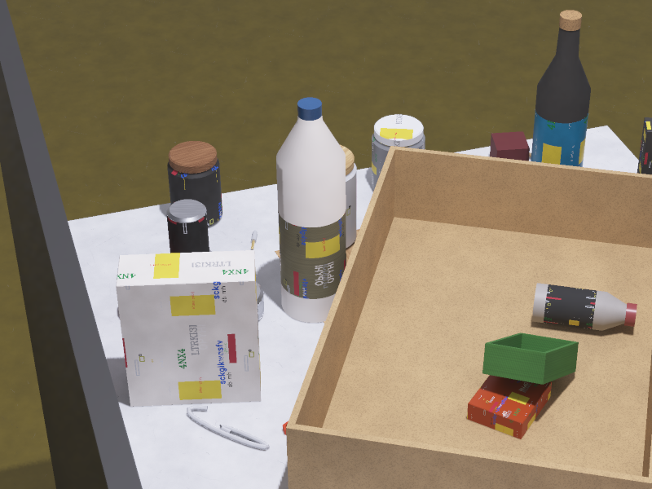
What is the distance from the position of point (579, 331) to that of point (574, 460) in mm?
245

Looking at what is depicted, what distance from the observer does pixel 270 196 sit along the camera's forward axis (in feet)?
7.109

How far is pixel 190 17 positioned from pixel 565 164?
2.355 metres

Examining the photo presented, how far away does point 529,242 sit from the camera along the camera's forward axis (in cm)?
205.8

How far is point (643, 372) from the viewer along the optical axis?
182.6cm

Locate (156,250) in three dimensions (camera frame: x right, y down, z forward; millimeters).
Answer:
(-243, 9, 2058)

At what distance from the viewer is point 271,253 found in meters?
2.048

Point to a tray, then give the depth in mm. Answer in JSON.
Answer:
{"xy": [528, 360], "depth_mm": 1715}

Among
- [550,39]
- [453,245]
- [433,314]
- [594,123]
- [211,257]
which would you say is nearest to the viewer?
[211,257]

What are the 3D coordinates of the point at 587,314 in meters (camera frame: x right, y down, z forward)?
(0.339, 0.091, 1.866)

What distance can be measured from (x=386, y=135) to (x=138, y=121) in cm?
177.0

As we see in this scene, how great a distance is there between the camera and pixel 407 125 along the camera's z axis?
83.46 inches

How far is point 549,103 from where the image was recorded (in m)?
2.030

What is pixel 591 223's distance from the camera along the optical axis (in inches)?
80.39

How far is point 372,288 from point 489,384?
10.62 inches

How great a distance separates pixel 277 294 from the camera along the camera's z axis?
1.971 meters

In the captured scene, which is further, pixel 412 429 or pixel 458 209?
pixel 458 209

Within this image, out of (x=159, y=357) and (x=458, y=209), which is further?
(x=458, y=209)
